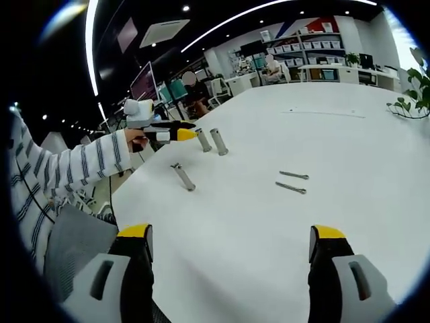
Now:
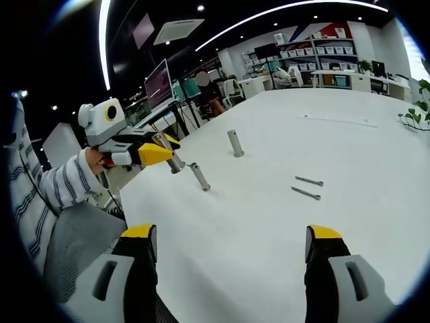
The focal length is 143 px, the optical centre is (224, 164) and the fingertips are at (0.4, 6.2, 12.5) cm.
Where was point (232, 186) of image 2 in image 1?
[216, 185]
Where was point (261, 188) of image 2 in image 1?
[245, 185]
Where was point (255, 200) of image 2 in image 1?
[239, 198]
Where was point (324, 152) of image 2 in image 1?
[310, 145]
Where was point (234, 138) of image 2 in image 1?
[217, 136]
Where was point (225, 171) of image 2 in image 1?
[209, 170]
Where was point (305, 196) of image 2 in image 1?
[289, 191]
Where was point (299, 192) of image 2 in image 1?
[283, 187]
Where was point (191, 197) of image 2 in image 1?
[176, 198]
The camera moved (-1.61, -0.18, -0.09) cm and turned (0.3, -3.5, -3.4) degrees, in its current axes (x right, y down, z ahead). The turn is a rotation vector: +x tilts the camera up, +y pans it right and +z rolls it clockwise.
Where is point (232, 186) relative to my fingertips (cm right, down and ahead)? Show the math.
In image 1: (216, 185)
Lens distortion: small
Corrected for the turn = (216, 185) rotated by (-0.3, 3.5, 3.4) degrees = (223, 185)
Shift in x = 223 − 232 = -9 px, too small to triangulate
Depth ≈ 26.6 cm
Right of the camera ≈ 1.6 cm
Down from the camera ≈ 4.2 cm
Offset = (right, down, depth) − fingertips = (1.6, 4.2, 26.6) − (0.4, 6.2, 12.5) = (1.2, -2.0, 14.1) cm
Is that point where the fingertips would close? no
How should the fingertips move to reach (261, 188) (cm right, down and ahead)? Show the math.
In image 1: (245, 185)
Lens distortion: small
Corrected for the turn = (245, 185) rotated by (-0.3, 3.5, 3.4) degrees = (253, 187)
Shift in x = 253 − 261 = -8 px, too small to triangulate
Depth ≈ 23.6 cm
Right of the camera ≈ 6.4 cm
Down from the camera ≈ 4.2 cm
Offset = (right, down, depth) − fingertips = (6.4, 4.2, 23.6) − (0.4, 6.2, 12.5) = (6.0, -2.0, 11.1) cm
Is that point where the fingertips would close? no
